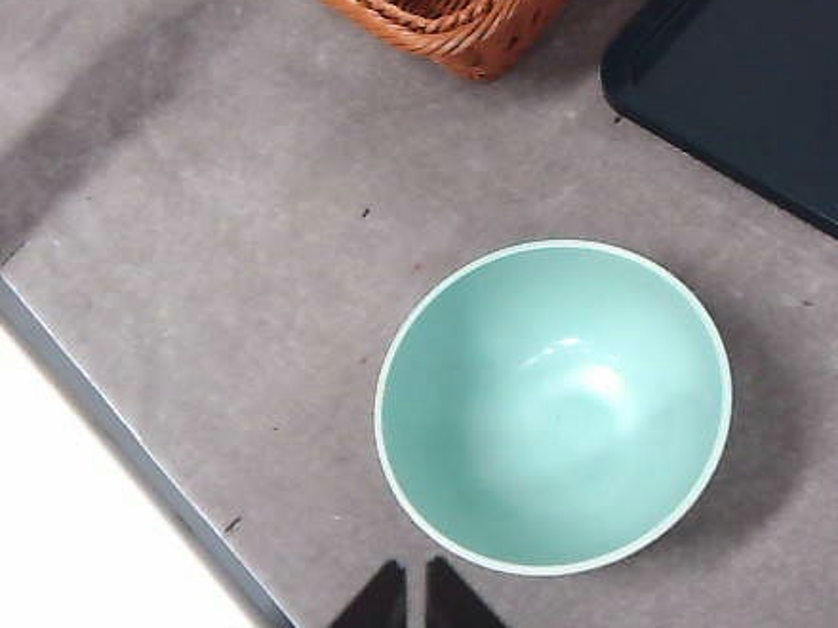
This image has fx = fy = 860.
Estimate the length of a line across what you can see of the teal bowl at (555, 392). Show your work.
Physical size ≈ 12.4 cm
Edge pixels: (376, 408), (730, 408)
Apparent size = 730 − 376 = 354 px
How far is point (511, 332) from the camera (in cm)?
34.3
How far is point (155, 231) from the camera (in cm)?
45.0
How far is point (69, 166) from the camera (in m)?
0.490
